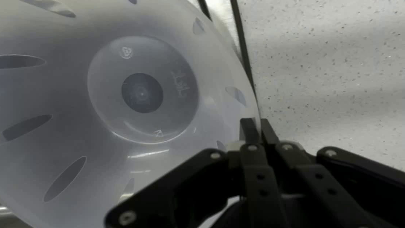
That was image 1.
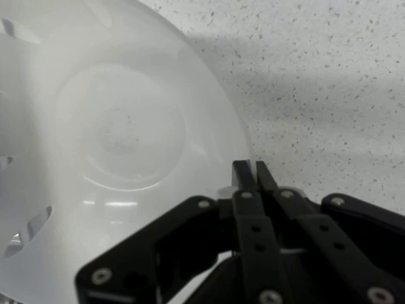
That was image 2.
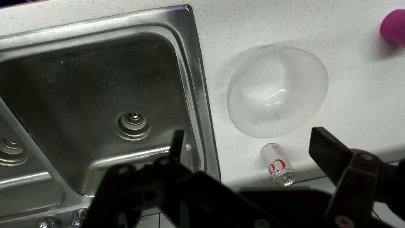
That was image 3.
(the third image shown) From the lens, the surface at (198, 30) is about 44.1 cm away.
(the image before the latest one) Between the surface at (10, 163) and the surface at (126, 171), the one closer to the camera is the surface at (10, 163).
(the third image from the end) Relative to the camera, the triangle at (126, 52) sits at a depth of 22.9 cm.
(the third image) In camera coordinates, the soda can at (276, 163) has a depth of 59.0 cm.
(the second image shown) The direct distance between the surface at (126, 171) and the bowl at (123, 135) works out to 3.2 cm.
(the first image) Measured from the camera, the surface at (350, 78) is 30.4 cm away.
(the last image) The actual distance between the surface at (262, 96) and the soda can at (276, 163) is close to 18.0 cm.
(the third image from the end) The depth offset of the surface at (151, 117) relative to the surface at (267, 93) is -7.0 cm.
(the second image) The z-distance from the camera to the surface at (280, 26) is 23.9 cm.
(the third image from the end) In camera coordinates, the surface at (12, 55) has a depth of 19.1 cm.
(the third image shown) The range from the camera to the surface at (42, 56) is 51.4 cm.
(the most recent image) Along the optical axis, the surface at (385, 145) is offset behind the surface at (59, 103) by 11.1 cm.
